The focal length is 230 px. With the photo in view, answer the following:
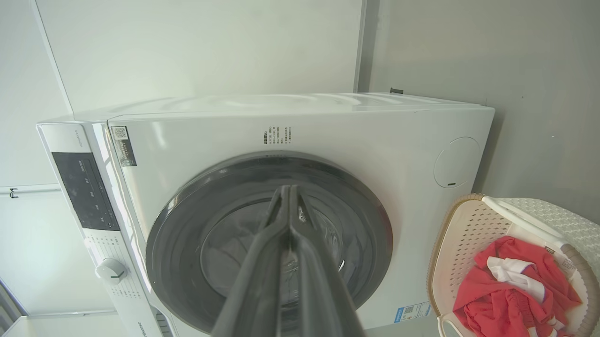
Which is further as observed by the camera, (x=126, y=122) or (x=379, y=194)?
(x=379, y=194)

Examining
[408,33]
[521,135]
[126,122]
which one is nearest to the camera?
[126,122]

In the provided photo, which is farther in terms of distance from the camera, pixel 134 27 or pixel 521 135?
pixel 134 27

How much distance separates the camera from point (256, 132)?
1.237 ft

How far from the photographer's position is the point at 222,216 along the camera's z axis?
1.401 ft

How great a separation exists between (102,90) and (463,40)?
3.762ft

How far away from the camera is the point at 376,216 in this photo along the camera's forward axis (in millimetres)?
447

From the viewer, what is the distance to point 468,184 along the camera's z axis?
48.8 cm

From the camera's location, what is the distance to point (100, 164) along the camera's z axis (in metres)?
0.412

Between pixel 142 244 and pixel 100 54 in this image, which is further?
pixel 100 54

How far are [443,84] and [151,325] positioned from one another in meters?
0.984

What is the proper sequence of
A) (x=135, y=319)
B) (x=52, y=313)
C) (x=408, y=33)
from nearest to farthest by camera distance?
(x=135, y=319)
(x=408, y=33)
(x=52, y=313)

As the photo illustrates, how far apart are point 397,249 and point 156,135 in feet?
1.757

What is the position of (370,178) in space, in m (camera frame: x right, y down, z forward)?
(0.135, -0.016, 0.443)

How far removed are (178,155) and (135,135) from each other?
0.067 metres

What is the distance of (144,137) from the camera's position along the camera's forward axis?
35.5cm

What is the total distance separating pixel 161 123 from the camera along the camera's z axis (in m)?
0.350

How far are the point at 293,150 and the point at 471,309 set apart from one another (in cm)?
42.7

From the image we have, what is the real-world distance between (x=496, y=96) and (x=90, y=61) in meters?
1.210

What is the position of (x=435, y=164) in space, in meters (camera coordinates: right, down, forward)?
(0.268, -0.044, 0.454)

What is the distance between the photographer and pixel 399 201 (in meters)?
0.478

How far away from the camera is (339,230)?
46.9cm

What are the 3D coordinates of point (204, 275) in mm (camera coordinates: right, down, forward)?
(-198, 185, 471)
